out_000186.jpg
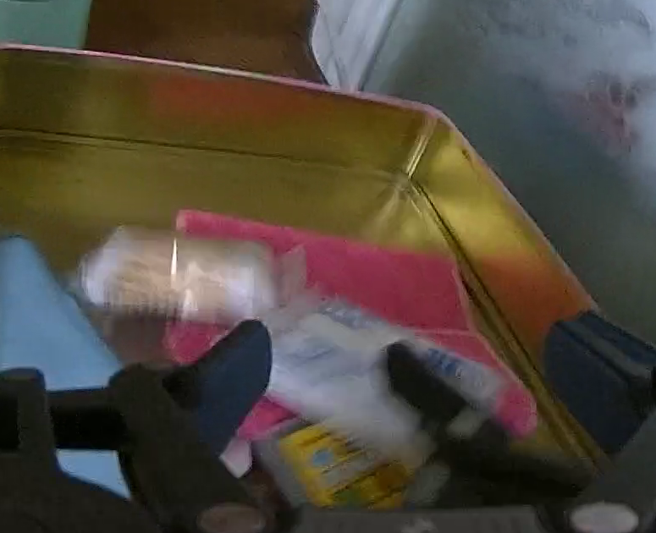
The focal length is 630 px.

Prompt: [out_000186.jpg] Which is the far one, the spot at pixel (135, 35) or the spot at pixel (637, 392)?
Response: the spot at pixel (135, 35)

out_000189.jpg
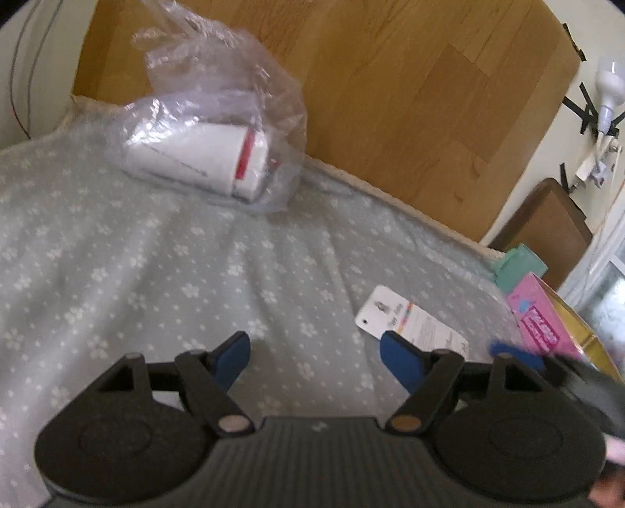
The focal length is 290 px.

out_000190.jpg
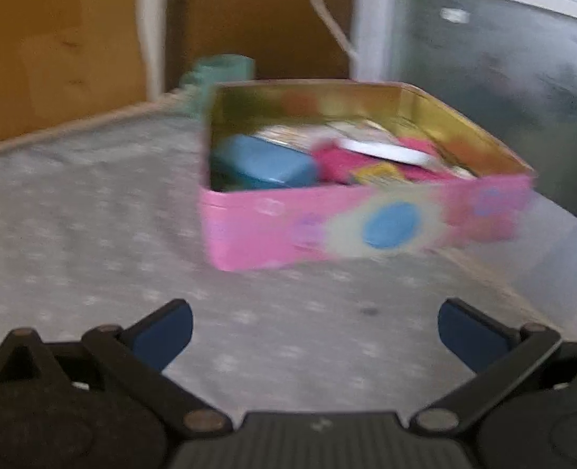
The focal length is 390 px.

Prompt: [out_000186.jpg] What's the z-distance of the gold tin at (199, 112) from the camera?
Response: 14.1 inches

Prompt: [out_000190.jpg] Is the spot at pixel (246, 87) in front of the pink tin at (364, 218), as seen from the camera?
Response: no

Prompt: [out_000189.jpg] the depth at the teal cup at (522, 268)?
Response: 18.0 inches

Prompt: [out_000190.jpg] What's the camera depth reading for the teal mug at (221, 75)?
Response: 20.4 inches

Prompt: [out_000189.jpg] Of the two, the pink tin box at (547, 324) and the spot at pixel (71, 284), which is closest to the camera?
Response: the spot at pixel (71, 284)

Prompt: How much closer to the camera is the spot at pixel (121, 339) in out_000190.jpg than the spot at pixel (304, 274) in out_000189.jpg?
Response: 5.8 inches

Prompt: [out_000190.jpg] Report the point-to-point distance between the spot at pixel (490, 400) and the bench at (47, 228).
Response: 16.0 inches

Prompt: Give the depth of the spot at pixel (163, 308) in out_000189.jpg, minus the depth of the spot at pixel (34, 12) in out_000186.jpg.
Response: -6.2 inches

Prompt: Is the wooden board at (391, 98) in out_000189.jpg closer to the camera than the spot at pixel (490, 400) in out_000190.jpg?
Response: no

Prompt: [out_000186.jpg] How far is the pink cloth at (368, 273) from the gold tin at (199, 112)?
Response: 5.3 inches

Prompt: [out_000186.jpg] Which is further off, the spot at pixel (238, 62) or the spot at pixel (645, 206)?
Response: the spot at pixel (238, 62)

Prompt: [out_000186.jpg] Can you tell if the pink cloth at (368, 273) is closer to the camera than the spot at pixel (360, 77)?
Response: yes

